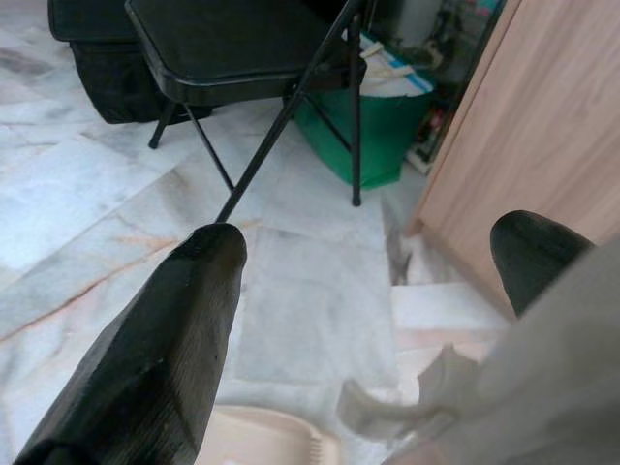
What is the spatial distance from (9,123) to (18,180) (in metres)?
0.239

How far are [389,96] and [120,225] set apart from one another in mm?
685

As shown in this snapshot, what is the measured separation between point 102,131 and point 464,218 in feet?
3.186

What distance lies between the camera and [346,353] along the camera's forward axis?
0.767m

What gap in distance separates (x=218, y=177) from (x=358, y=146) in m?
0.389

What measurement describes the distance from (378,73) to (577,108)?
1.747 feet

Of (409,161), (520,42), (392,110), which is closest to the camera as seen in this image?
(520,42)

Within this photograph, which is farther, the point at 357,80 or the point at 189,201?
the point at 189,201

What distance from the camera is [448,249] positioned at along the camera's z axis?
0.882 meters

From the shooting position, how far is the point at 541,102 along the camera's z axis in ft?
1.900

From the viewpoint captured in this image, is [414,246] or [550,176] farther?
[414,246]

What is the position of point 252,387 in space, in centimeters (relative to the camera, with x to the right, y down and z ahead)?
(-10.6, 29.0, 70.3)

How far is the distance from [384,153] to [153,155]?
61.0cm

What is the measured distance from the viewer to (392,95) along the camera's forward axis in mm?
916

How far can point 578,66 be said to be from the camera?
52.0 cm

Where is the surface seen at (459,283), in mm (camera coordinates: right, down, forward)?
(343, 131, 899)

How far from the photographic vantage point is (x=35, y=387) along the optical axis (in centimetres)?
66.8

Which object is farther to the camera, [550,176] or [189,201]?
[189,201]

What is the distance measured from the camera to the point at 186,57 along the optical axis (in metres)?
0.636

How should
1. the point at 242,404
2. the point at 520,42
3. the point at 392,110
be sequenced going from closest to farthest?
the point at 520,42
the point at 242,404
the point at 392,110

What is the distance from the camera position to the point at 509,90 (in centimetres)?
61.1

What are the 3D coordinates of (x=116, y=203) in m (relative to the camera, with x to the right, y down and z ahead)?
(-0.464, -0.054, 0.929)

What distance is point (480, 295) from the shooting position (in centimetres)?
88.4
